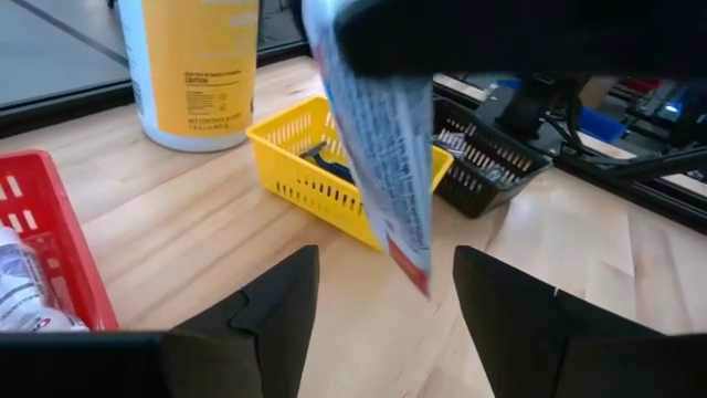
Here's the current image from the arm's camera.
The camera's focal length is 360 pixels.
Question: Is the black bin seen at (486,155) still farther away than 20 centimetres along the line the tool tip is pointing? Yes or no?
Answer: Yes

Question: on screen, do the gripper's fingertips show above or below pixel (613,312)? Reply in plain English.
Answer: In the 2D image, the gripper's fingertips are above pixel (613,312).

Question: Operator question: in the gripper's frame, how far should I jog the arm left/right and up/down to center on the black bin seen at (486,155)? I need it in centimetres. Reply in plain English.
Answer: To line the gripper up with the black bin seen at (486,155) in its own frame, it should move 14.2 centimetres to the right and 3.6 centimetres down.

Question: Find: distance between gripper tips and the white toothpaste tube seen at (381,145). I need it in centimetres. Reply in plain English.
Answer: The white toothpaste tube seen at (381,145) sits 4.3 centimetres from the gripper's fingertips.

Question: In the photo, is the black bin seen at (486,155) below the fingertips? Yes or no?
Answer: No.

